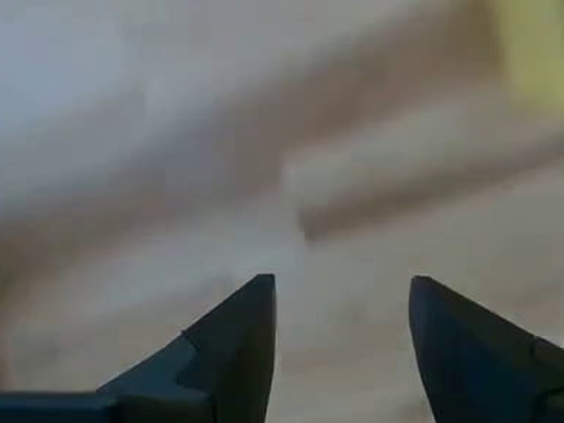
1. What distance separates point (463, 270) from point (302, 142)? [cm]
9.7 centimeters.
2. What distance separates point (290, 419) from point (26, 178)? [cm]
18.1 centimeters.
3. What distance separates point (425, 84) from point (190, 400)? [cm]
19.0 centimeters.
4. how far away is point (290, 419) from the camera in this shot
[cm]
24.2 centimeters.
